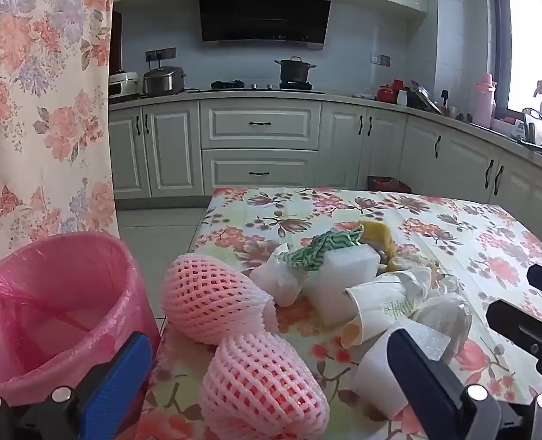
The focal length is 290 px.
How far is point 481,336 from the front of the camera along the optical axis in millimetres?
257

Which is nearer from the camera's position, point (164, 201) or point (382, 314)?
point (382, 314)

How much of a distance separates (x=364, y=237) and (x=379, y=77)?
222.8cm

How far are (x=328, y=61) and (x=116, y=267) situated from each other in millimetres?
2230

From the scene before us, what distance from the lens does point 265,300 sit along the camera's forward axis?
225 mm

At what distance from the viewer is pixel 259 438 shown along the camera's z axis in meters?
0.153

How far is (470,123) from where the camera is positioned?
1.557 m

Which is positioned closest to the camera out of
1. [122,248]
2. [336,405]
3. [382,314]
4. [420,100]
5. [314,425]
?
[314,425]

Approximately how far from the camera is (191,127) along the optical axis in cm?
169.1

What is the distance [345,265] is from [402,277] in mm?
72

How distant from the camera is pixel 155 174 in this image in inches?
71.65

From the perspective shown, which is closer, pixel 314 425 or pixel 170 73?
pixel 314 425

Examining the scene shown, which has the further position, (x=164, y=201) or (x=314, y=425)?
(x=164, y=201)

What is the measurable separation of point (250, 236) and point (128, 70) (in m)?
2.291

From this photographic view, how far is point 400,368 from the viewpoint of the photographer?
0.290 ft

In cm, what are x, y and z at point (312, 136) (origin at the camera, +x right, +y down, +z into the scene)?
(26.1, -53.1, 174.6)

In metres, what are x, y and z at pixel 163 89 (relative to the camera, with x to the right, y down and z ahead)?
(-0.706, -0.892, 1.671)

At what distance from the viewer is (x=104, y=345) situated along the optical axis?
0.171m

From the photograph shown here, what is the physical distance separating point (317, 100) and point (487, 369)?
1684 millimetres

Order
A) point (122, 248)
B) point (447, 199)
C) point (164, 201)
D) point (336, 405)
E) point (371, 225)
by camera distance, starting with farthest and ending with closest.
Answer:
point (164, 201), point (447, 199), point (371, 225), point (122, 248), point (336, 405)

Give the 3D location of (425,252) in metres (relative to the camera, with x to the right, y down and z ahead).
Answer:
(0.252, 0.048, 0.417)

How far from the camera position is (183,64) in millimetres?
1958

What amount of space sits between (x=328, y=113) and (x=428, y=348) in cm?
169.9
